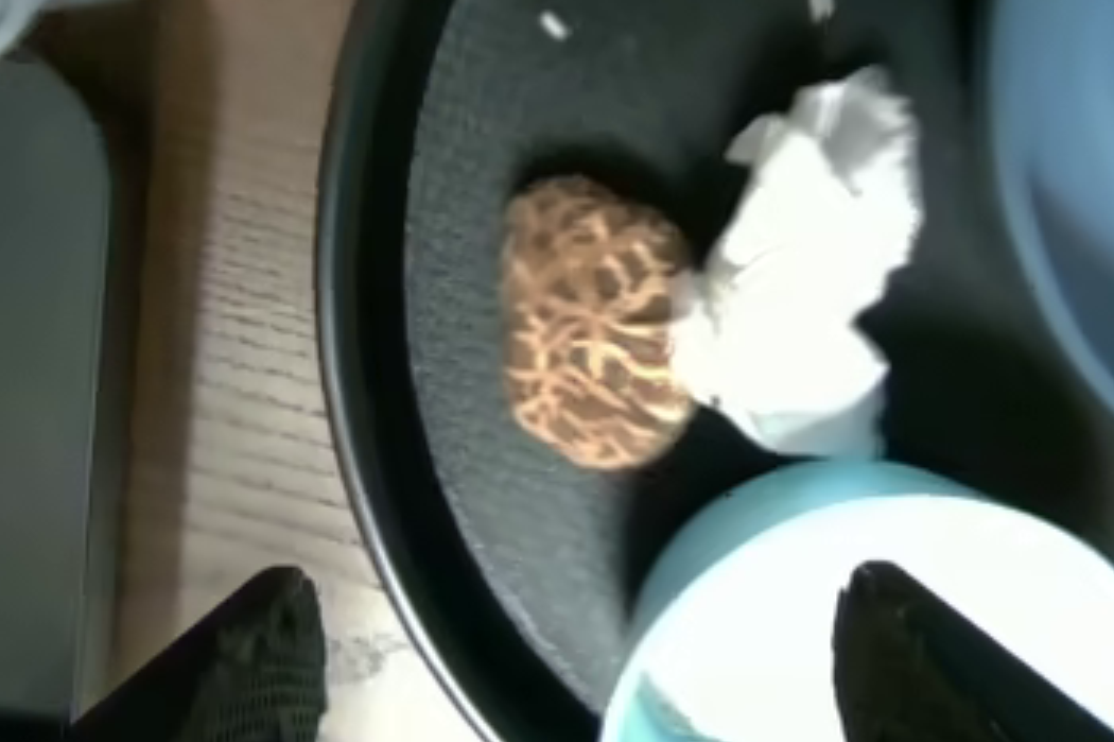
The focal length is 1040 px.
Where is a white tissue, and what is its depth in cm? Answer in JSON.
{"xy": [775, 358], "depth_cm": 19.8}
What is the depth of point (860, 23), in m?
0.22
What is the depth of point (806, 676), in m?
0.25
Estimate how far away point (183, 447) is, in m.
0.24
